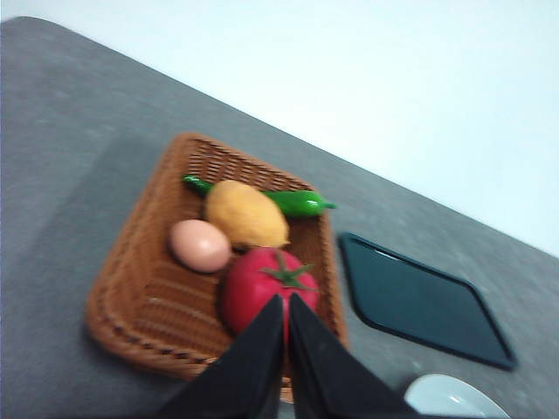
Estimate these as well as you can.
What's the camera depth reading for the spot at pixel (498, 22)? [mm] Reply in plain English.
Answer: 692 mm, roughly.
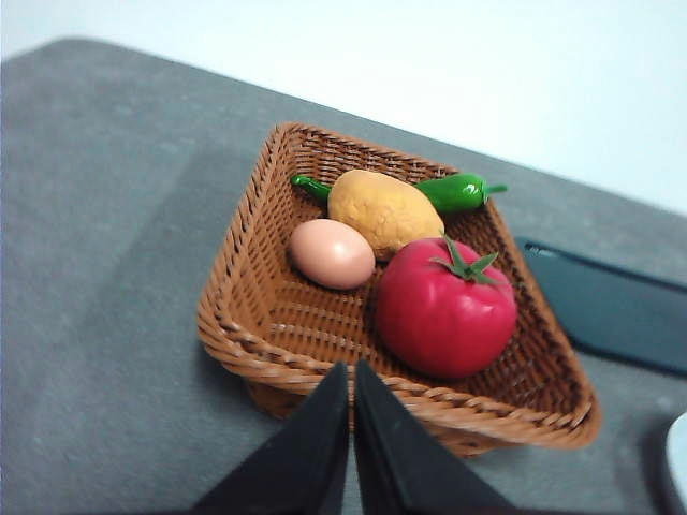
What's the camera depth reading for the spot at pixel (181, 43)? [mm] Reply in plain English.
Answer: 652 mm, roughly.
